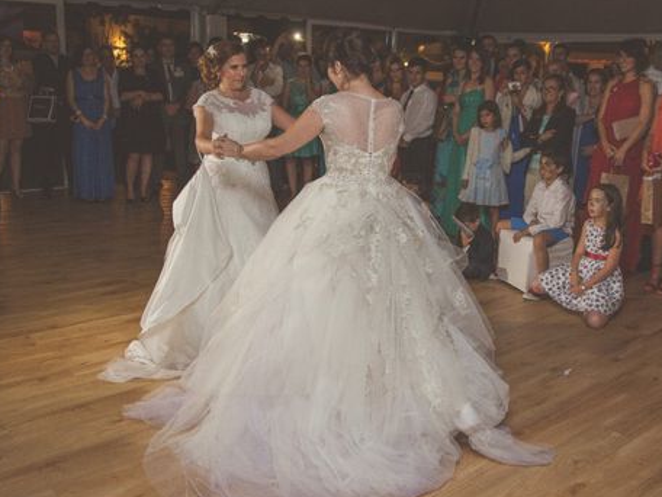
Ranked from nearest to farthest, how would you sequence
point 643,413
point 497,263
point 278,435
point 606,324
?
1. point 278,435
2. point 643,413
3. point 606,324
4. point 497,263

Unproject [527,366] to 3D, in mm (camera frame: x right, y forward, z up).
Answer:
(1005, 3642, -605)

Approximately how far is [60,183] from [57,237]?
2.74 meters

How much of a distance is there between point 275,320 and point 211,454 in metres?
0.51

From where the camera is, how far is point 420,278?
9.26 feet

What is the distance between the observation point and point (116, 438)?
115 inches

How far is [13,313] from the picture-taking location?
4.40 m

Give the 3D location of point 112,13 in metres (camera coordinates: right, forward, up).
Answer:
(-2.55, 8.54, 2.75)

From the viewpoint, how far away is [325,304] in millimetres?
2680

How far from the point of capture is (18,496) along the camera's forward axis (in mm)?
2528

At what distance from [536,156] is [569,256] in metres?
1.18

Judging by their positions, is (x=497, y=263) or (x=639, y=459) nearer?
(x=639, y=459)

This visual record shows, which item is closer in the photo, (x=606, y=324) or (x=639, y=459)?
(x=639, y=459)

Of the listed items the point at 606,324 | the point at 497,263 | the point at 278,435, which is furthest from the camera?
the point at 497,263

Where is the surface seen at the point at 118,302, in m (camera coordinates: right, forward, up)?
(-1.31, 4.58, -0.33)

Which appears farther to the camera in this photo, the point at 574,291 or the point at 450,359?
the point at 574,291

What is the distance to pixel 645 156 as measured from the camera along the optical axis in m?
5.04

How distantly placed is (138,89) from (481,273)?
179 inches

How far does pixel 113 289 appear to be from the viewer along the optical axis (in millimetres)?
4844

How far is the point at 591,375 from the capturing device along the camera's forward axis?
3.54 m

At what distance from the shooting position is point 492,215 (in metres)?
6.02

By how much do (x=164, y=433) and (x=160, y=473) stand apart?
208 mm

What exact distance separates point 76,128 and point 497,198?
4.65 meters
